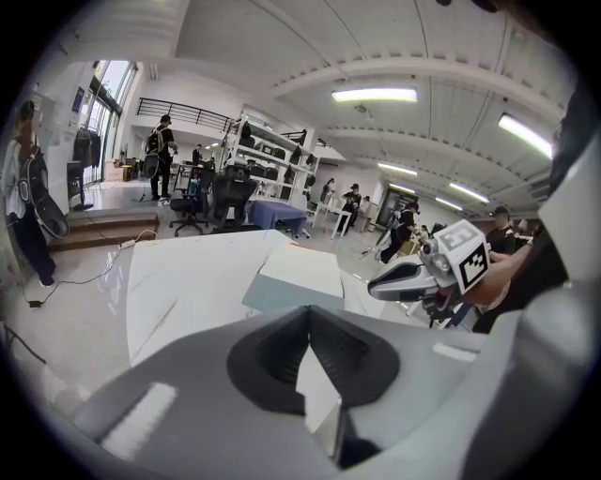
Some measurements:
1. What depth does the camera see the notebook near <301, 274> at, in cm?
about 35.5 centimetres
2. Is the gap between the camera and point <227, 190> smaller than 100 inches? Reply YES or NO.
YES
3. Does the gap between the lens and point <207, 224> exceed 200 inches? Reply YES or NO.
NO
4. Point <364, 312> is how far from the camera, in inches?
about 15.4 inches
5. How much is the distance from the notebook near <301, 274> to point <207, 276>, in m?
about 0.274 metres
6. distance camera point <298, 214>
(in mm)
about 2268 millimetres
